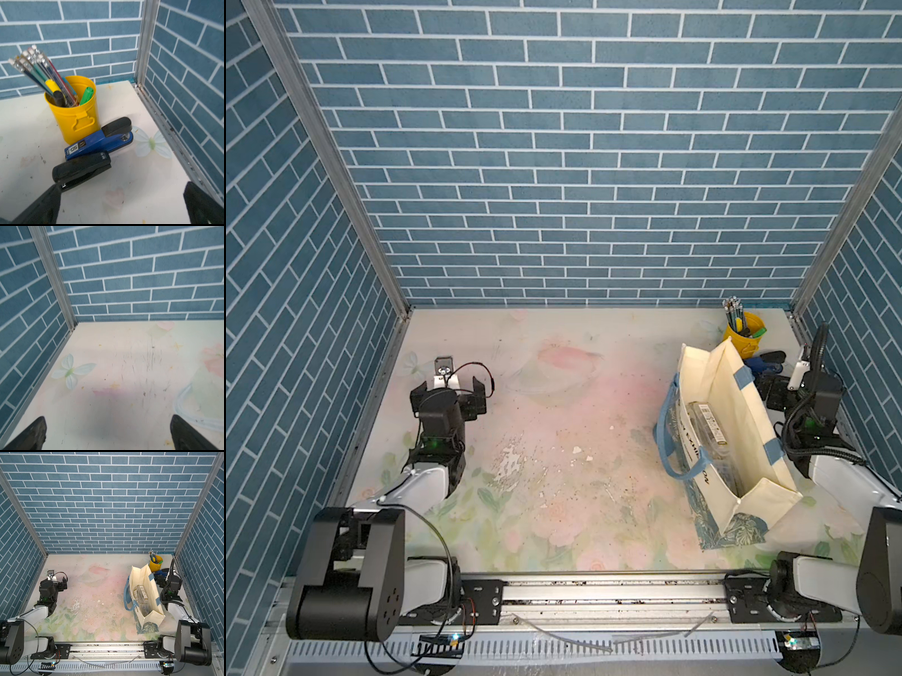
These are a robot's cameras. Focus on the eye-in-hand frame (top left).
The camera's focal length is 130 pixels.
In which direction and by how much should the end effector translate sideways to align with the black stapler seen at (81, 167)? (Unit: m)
Left by 0.064 metres

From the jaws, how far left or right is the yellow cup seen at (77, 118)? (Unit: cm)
Left by 7.2 centimetres

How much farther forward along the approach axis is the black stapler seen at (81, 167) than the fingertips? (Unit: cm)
9.3 centimetres

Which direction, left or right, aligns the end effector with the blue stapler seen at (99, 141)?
Left

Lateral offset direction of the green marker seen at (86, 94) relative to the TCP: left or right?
Left

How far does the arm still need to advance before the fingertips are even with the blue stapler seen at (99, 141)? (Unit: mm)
140 millimetres

